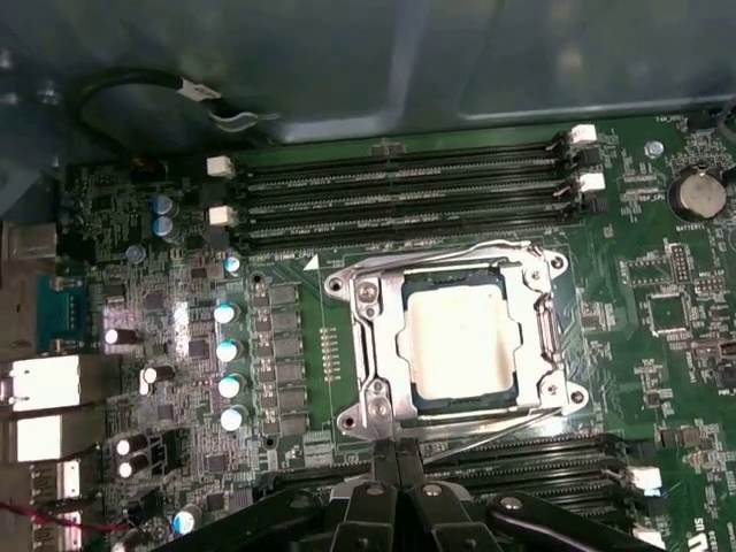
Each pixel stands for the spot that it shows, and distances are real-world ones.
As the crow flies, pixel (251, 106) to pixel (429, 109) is 70 mm.
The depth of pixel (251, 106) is 173 mm.
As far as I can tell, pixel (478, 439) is 182 mm from the camera.
